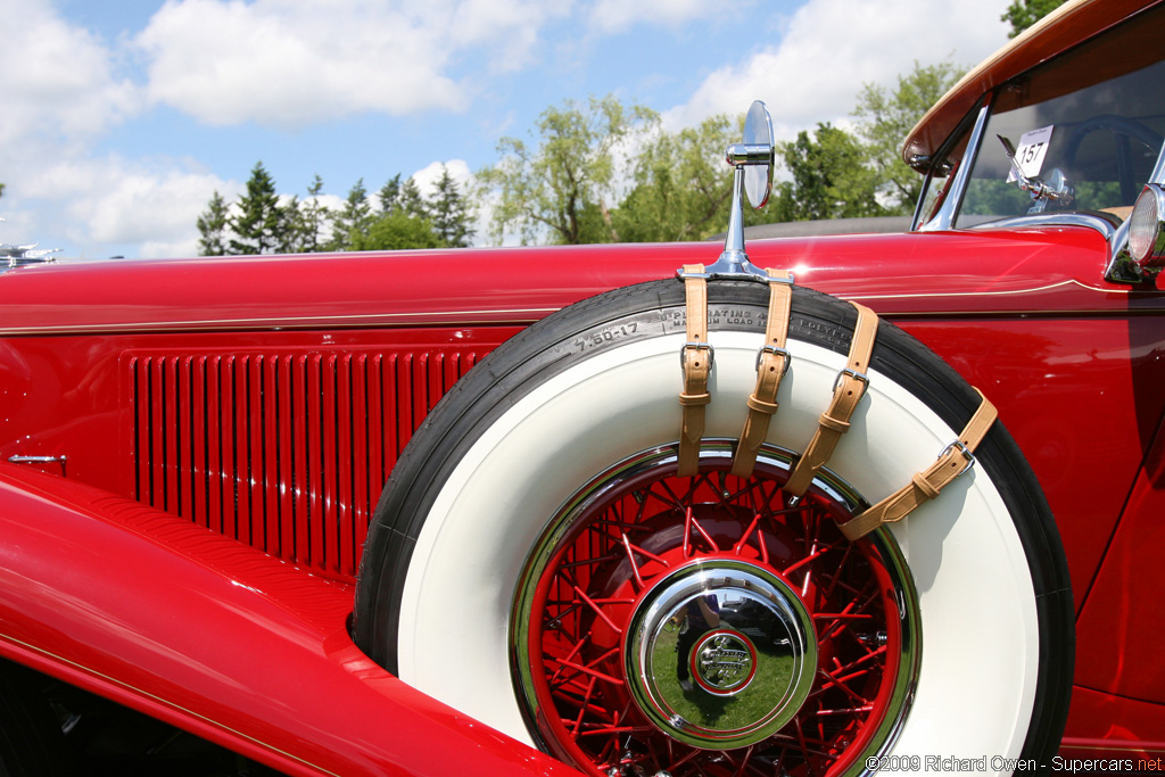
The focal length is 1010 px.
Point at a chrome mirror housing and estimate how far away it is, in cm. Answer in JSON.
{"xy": [755, 187], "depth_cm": 123.1}
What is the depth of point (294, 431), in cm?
139.4
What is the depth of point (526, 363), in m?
1.110
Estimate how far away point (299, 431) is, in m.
1.392
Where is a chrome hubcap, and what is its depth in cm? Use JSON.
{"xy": [719, 653], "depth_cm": 109.4}
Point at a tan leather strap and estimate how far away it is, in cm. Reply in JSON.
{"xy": [694, 368], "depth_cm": 108.2}
